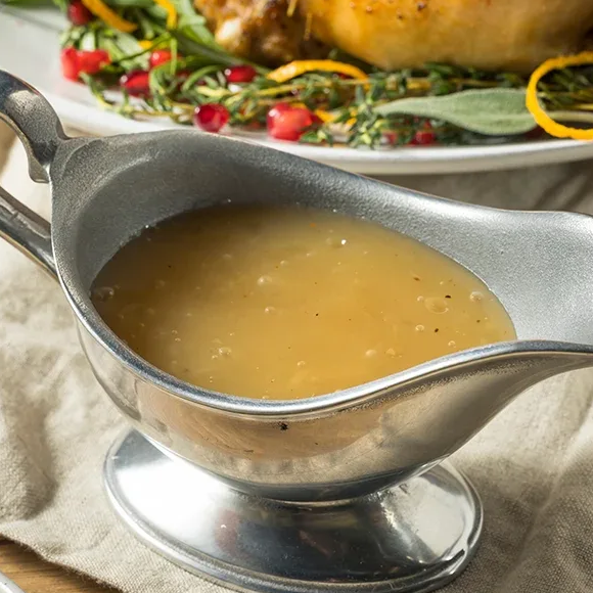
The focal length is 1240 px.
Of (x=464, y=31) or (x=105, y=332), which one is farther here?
(x=464, y=31)

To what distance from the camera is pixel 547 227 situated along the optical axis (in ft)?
5.10

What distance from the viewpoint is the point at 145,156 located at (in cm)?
166

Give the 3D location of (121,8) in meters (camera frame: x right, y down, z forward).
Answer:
(-0.39, -0.63, 2.76)

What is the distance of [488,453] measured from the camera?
5.92 feet

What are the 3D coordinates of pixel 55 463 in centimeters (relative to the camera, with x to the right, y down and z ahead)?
(-34, 24, 177)

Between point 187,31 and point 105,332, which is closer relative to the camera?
point 105,332

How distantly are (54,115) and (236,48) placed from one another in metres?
1.03

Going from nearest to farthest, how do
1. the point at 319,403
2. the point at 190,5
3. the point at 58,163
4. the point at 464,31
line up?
the point at 319,403 < the point at 58,163 < the point at 464,31 < the point at 190,5

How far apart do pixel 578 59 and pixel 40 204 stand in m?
1.03

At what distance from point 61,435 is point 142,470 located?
0.61 feet

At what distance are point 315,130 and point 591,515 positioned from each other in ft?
3.12

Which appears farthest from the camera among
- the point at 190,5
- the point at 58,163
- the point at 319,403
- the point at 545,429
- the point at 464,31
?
the point at 190,5

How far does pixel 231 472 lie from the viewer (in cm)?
150

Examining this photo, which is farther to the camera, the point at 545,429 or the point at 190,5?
the point at 190,5

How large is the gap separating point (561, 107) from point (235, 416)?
123cm

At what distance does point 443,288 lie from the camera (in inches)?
63.2

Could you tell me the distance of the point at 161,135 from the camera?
5.50 feet

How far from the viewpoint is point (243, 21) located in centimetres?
252

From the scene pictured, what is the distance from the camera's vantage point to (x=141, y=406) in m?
1.48

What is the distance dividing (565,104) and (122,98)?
87 centimetres

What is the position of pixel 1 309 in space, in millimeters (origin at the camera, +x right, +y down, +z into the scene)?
(-482, 21, 2034)

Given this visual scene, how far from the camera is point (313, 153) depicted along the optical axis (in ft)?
7.09
